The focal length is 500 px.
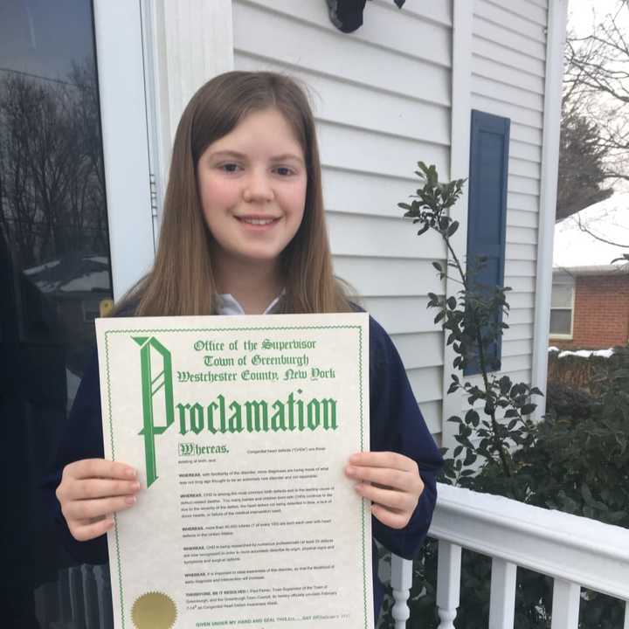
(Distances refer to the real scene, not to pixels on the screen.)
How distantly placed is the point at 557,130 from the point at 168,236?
3682 mm

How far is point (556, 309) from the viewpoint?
16938mm

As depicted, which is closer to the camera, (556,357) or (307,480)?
(307,480)

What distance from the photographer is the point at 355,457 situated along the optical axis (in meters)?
0.78

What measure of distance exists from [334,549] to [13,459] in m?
1.30

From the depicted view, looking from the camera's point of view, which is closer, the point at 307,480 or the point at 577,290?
the point at 307,480

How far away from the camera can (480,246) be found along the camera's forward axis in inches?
127

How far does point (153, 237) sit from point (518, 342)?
9.91 ft

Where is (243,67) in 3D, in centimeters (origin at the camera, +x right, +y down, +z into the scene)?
(-26, -91, 186)

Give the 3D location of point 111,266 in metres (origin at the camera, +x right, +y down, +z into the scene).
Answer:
(-0.64, -0.15, 1.58)

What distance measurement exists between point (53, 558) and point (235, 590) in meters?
1.23

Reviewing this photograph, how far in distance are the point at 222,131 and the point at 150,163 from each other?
0.84m

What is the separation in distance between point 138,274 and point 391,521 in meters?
1.18

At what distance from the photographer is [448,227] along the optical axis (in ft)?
7.93

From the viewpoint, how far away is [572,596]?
107 cm

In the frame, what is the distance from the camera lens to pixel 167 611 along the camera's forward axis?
0.77 m

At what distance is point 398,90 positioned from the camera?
2.47m

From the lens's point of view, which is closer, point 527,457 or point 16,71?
point 16,71

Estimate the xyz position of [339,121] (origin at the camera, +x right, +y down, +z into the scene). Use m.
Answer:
(0.11, -0.86, 2.24)

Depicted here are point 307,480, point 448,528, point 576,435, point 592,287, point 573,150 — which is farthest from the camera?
point 592,287

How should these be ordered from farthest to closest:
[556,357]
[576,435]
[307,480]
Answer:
[556,357] > [576,435] > [307,480]

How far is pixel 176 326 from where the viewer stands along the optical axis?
757 mm

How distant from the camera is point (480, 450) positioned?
2.23m
